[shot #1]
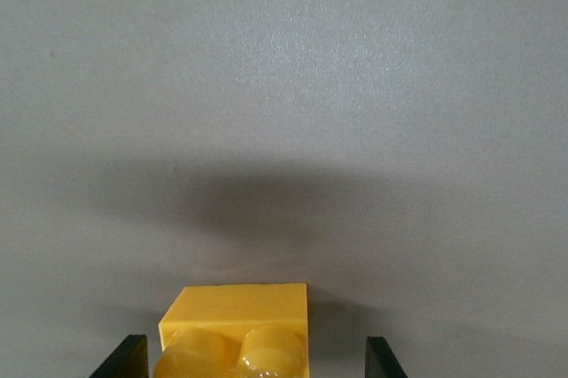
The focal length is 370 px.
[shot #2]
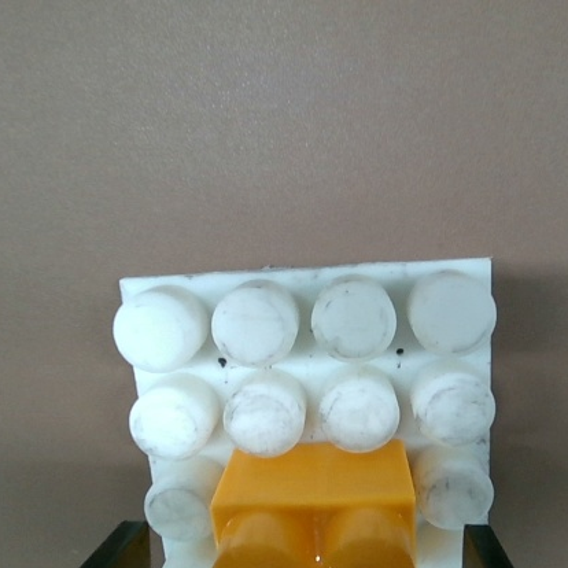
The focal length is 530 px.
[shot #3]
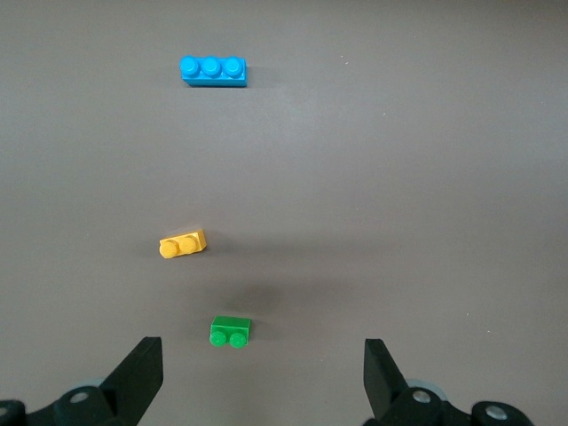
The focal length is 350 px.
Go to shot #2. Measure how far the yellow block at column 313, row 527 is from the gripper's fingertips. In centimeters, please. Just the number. 0.5
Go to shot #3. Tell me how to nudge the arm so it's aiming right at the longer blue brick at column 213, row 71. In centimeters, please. left 9.8 / up 24.5
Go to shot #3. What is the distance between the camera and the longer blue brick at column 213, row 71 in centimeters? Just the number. 50.2
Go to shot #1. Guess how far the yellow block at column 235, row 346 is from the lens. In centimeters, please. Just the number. 15.1
